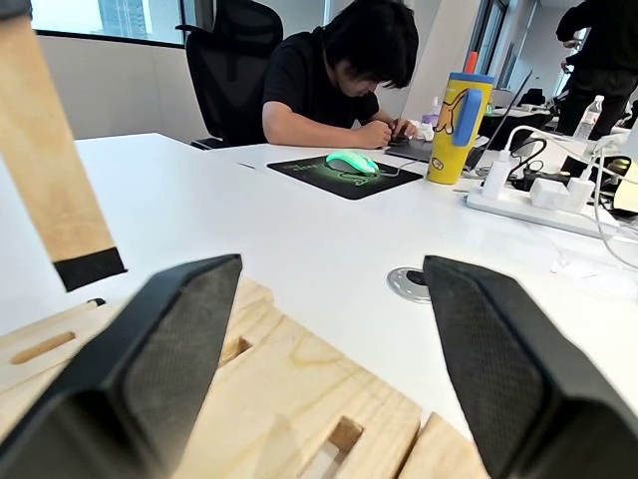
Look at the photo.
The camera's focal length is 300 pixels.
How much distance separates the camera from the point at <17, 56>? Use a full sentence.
The camera sees the point at <17, 56> at a depth of 0.110m.
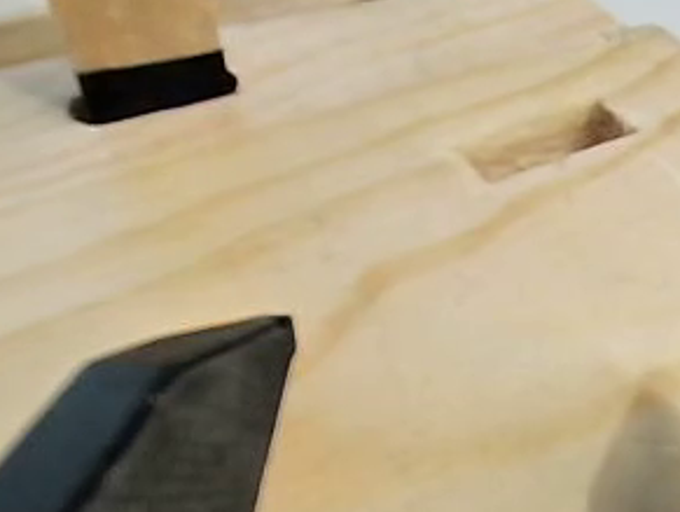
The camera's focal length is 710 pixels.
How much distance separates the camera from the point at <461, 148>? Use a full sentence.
The camera sees the point at <461, 148> at a depth of 0.144m.
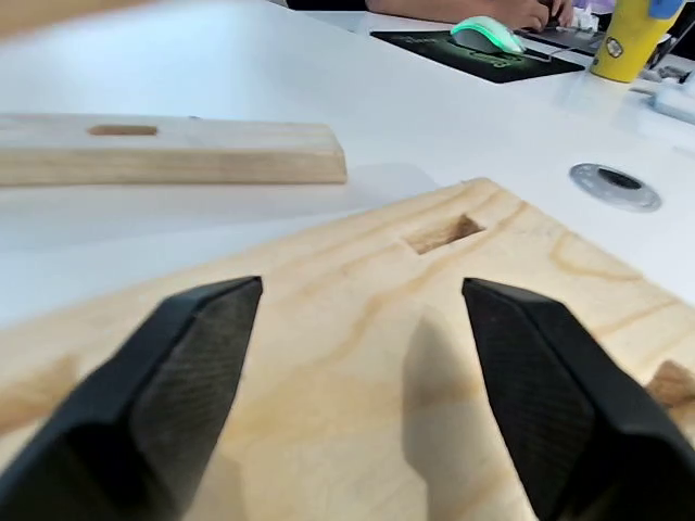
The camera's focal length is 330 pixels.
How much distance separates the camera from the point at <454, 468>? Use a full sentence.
The camera sees the point at <454, 468> at a depth of 0.078m.
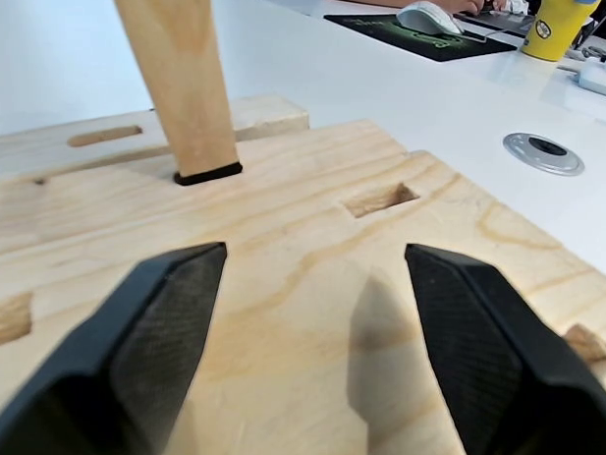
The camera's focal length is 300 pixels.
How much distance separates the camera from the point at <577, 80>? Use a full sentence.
The camera sees the point at <577, 80> at a depth of 0.411m.
